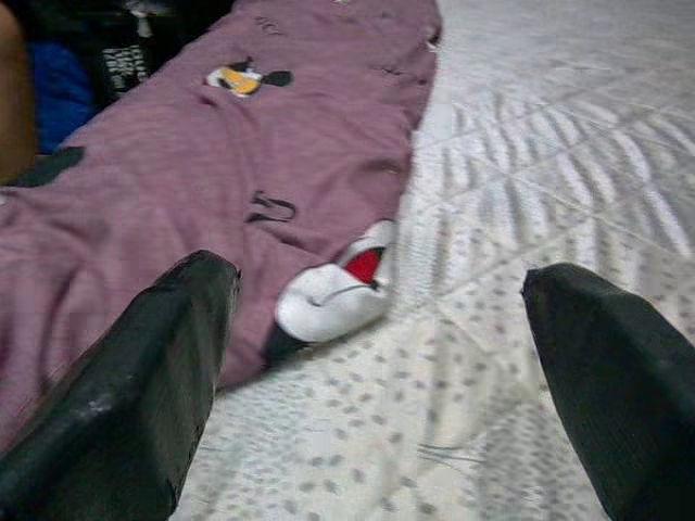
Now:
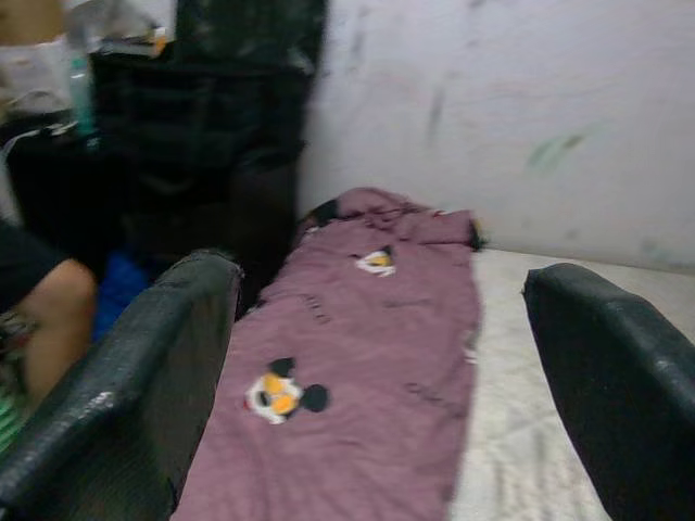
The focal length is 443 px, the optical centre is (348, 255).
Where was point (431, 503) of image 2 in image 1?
[397, 118]
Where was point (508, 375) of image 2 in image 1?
[469, 63]
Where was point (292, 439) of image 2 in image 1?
[258, 100]
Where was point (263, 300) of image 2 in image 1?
[207, 30]
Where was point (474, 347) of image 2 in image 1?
[434, 43]
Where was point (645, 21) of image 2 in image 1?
out of view
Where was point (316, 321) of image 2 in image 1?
[270, 36]
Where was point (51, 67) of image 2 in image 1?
out of view
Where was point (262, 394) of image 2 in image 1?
[222, 80]
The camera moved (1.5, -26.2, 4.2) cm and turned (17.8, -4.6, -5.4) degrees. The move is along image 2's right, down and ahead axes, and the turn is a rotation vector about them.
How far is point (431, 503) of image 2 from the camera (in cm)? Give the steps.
Match in image 1: (397, 118)
Lens distortion: small
Without the rotation = (397, 118) rotated by (-17.8, 4.6, 5.4) degrees = (437, 265)
Shift in y = 265 - 503 = -238 px
Pixels from centre = 265 - 255 = 10 px
Depth = (focal length × move down - pixels from centre × move ahead) / shift = (443 × (-26.2) - 10 × 4.2) / (-238) = (-11606.6 - 42) / (-238) = -11648.6 / (-238) = 48.9 cm
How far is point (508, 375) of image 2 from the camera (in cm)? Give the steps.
Match in image 1: (469, 63)
Lens distortion: small
Without the rotation = (469, 63) rotated by (-17.8, 4.6, 5.4) degrees = (508, 221)
Shift in y = 221 - 375 = -154 px
Pixels from centre = 221 - 255 = -34 px
Depth = (focal length × move down - pixels from centre × move ahead) / shift = (443 × (-26.2) - (-34) × 4.2) / (-154) = (-11606.6 - (-142.8)) / (-154) = -11463.8 / (-154) = 74.4 cm
